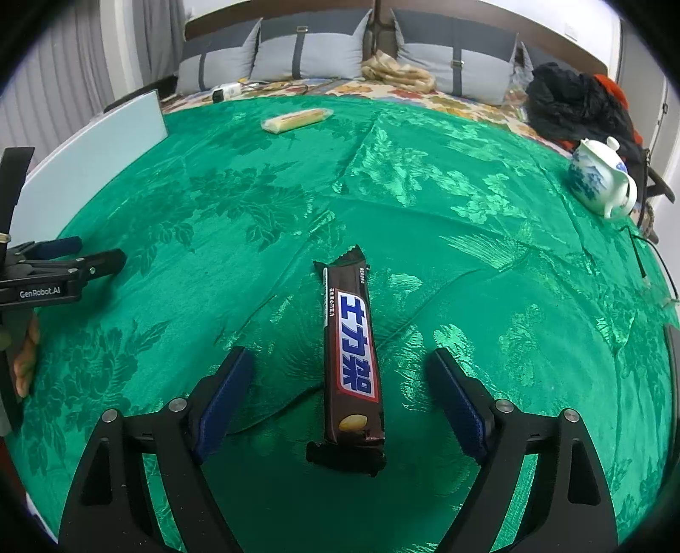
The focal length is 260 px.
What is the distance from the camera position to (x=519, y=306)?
0.433 feet

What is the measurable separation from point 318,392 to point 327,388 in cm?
1.9

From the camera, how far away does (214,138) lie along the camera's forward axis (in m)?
0.30

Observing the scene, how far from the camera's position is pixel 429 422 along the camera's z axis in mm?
99

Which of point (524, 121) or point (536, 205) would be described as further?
point (524, 121)

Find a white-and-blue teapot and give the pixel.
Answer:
(601, 179)

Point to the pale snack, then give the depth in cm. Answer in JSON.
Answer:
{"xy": [297, 120], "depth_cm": 29.4}

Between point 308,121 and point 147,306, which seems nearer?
point 147,306

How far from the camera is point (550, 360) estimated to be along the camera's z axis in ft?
0.36

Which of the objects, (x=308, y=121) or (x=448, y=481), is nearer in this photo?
(x=448, y=481)

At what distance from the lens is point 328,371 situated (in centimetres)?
9.7

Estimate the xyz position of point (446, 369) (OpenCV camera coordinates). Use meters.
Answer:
(0.043, 0.034, 0.093)

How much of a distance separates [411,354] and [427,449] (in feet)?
0.15

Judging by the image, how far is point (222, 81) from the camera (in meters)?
1.00

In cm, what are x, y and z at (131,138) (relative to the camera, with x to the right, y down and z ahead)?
(-33.4, -23.3, 28.1)

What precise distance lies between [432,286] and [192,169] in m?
0.28

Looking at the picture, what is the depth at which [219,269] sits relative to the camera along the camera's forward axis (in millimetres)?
155

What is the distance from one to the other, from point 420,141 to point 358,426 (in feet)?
1.00

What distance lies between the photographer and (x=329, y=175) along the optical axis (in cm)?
21.7

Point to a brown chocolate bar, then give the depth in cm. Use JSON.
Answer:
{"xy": [350, 353], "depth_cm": 10.1}

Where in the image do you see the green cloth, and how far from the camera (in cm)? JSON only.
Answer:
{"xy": [467, 255], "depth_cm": 15.7}
